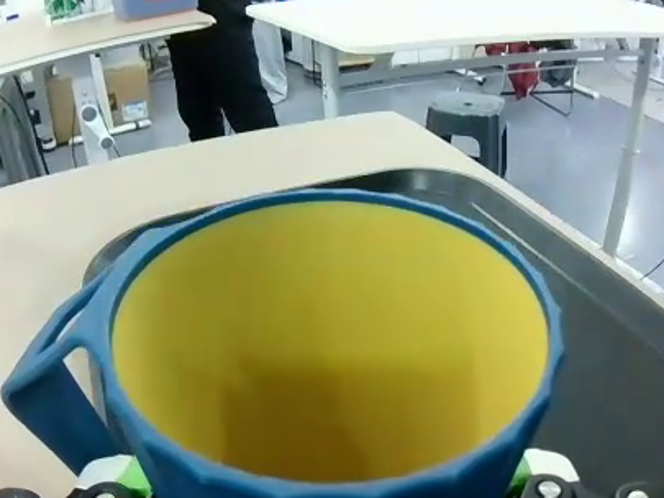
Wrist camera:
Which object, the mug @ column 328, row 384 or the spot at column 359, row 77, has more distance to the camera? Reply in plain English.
It's the spot at column 359, row 77.

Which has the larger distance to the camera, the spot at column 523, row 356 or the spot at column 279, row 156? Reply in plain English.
The spot at column 279, row 156 is farther.

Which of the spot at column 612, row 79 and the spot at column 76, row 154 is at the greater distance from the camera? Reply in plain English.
The spot at column 612, row 79 is further away.

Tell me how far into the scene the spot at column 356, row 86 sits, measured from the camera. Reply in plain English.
Around 3.04 m.

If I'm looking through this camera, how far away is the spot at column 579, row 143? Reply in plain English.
Somewhere near 2.77 m.

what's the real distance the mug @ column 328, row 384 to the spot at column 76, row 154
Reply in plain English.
Estimated: 3.15 m.

